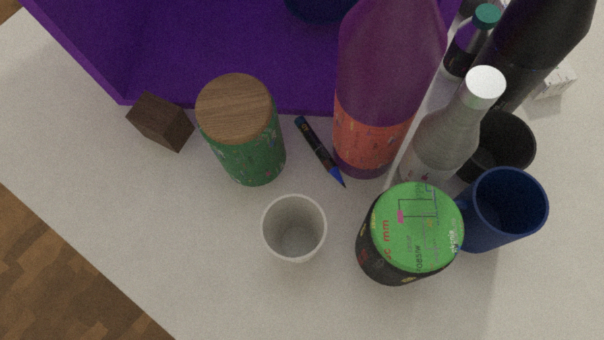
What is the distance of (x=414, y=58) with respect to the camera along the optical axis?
285mm

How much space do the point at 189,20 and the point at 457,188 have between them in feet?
1.548

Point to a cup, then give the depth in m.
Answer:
[500, 146], 0.494 m

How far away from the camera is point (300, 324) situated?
455 millimetres

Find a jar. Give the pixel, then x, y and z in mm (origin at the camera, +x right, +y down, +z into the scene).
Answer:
(409, 234), at (96, 57, 341)

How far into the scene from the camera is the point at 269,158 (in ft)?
1.478

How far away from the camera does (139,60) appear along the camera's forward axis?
0.579 meters

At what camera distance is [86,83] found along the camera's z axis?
590 millimetres

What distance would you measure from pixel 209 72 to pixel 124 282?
1.019 ft

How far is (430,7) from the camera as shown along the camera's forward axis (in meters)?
0.267

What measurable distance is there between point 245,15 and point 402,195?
16.02 inches

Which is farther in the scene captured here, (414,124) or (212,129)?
(414,124)

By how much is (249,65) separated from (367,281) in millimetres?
347

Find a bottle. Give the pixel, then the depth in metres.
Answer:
[468, 42], 0.486 metres

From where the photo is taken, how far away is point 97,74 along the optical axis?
0.498m

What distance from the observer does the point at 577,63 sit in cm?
56.2

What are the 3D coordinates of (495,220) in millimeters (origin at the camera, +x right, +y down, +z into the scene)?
(245, 63, 483)

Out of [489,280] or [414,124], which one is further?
[414,124]

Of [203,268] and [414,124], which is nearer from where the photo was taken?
[203,268]

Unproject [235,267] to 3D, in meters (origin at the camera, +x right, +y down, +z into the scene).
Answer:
(-0.084, 0.123, 0.481)
